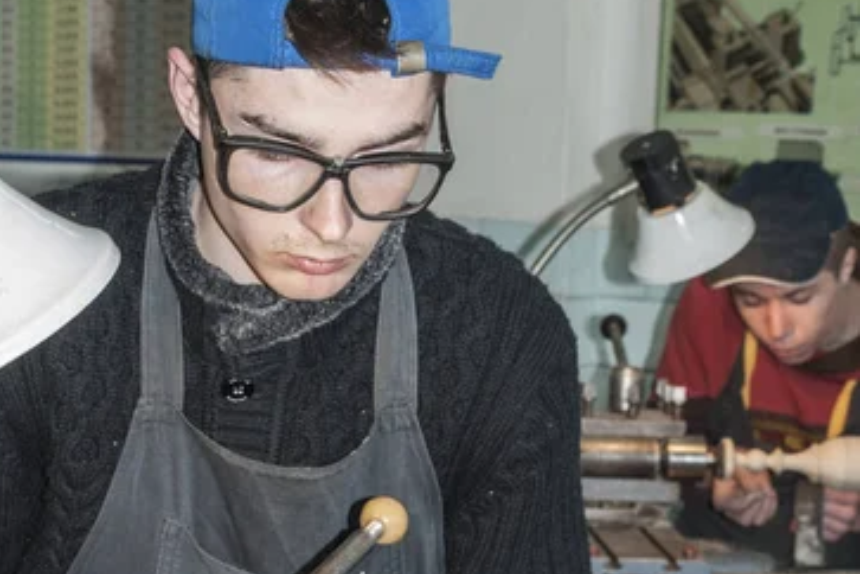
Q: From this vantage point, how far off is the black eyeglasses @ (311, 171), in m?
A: 1.782 m
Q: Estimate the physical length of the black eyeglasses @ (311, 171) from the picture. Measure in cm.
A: 14.6 cm
